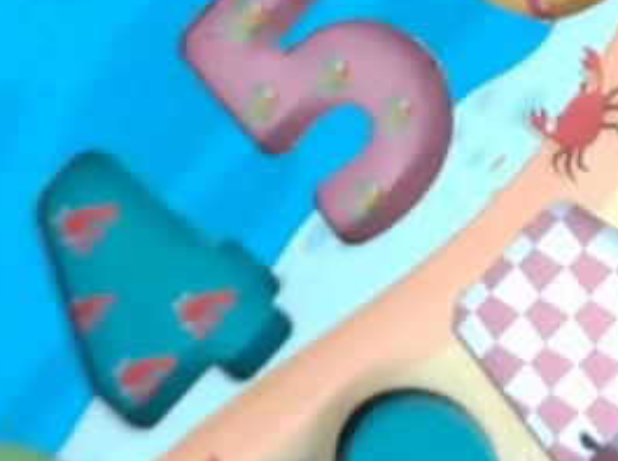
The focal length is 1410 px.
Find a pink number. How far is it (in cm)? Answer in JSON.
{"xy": [364, 64], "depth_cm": 18.9}
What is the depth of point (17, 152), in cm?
18.8
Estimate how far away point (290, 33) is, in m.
0.188
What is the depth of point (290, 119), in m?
0.189
